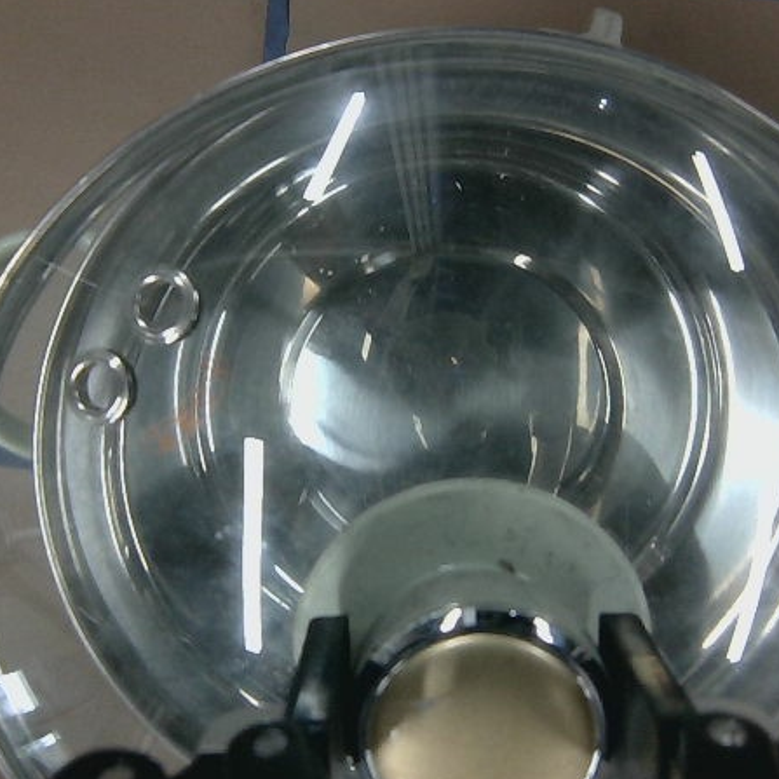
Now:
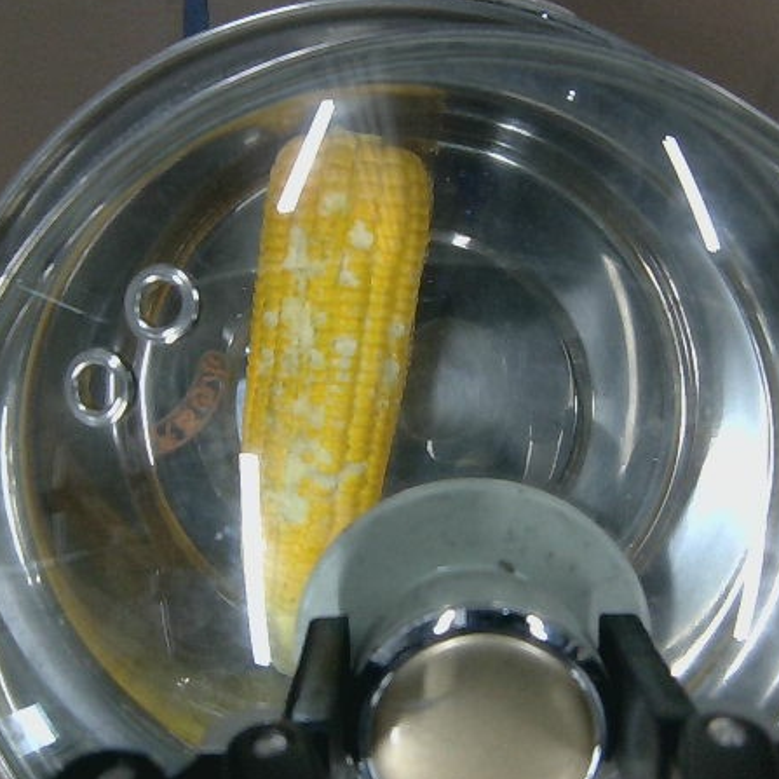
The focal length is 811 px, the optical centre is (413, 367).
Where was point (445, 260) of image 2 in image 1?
[508, 277]
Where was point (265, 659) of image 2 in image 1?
hidden
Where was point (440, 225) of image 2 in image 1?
[508, 245]
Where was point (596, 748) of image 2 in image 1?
moved
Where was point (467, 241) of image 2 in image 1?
[531, 261]
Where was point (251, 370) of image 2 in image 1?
moved
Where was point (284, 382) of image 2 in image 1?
moved
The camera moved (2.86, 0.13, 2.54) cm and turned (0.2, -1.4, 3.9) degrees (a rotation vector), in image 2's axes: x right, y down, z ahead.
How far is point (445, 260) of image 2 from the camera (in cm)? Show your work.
Same point in image 1: (508, 277)
Lens distortion: small
Without the rotation = (508, 277) rotated by (-0.2, 1.4, -3.9) degrees = (522, 273)
Shift in x = 522 - 445 = 77 px
Pixels from centre = 522 - 413 = 109 px
Depth = (focal length * move right - pixels from centre * move ahead) / shift = (811 * 2.86 - 109 * 2.54) / 77 = (2319.46 - 276.86) / 77 = 2042.6 / 77 = 26.5 cm
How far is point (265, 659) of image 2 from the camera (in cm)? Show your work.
Same point in image 1: hidden, so can't triangulate
Depth: about 25.4 cm
